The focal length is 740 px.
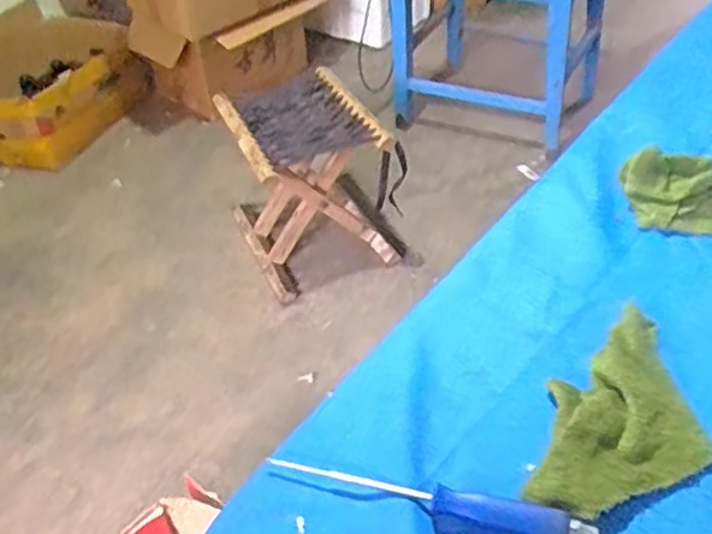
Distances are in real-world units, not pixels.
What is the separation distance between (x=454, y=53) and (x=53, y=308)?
4.265 feet

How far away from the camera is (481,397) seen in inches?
19.28

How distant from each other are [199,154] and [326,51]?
0.588 meters

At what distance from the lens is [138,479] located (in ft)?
3.974

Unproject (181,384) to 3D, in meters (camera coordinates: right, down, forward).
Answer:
(-0.323, 0.216, 1.363)

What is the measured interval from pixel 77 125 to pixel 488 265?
5.416ft

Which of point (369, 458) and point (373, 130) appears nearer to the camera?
point (369, 458)

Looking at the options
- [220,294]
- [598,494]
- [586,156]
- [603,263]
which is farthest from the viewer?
[220,294]

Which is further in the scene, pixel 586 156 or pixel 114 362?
pixel 114 362

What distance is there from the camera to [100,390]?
4.320ft

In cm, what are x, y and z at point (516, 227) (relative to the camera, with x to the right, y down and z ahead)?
(13.4, -3.3, 61.9)

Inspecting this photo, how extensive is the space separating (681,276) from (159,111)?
1735mm

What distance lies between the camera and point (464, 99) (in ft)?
6.349

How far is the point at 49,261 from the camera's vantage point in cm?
162.2

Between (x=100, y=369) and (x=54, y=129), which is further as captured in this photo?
(x=54, y=129)

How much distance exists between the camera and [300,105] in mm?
1469

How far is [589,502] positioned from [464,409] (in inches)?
3.82

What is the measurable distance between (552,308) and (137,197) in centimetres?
144.3

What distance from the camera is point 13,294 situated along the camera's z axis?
5.036ft

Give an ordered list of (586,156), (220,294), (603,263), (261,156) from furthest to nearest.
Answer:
(220,294)
(261,156)
(586,156)
(603,263)

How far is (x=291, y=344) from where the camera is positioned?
1.386 meters

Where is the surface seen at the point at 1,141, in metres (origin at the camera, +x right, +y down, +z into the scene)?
(-0.910, -0.323, 1.891)

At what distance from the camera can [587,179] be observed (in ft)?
2.145
